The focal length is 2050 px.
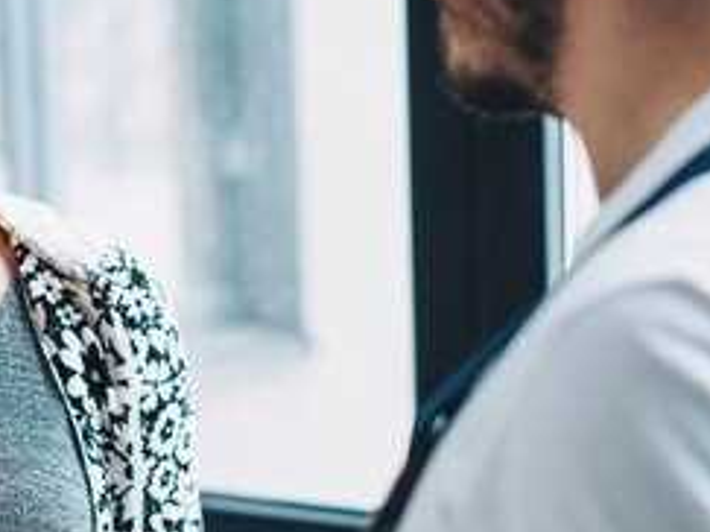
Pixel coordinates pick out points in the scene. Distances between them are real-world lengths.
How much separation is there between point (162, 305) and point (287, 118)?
129 centimetres

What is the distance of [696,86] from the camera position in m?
0.88

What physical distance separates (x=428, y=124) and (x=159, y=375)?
64 cm

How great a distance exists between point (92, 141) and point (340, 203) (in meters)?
0.52

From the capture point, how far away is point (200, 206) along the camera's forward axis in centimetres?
302

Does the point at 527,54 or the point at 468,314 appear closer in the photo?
the point at 527,54

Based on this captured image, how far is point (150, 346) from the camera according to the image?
1545 mm

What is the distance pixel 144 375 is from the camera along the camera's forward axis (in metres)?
1.53

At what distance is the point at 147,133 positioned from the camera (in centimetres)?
306

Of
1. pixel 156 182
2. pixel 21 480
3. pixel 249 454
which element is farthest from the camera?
pixel 156 182

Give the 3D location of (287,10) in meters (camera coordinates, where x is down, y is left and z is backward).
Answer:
(-0.35, 0.09, -2.83)

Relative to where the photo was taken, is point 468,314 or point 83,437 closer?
point 83,437

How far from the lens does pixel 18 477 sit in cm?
148

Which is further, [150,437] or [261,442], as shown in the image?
[261,442]

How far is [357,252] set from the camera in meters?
2.70

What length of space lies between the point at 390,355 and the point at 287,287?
11.8 inches

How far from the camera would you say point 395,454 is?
249 centimetres

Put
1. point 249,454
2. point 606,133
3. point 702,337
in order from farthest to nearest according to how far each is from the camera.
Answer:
point 249,454 > point 606,133 > point 702,337

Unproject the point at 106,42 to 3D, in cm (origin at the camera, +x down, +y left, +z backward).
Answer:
(-33, 37, -306)

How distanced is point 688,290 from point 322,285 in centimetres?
203

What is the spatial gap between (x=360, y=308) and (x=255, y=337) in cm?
26

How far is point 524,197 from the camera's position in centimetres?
205

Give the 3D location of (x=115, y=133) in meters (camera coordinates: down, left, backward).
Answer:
(-0.20, 0.36, -3.07)
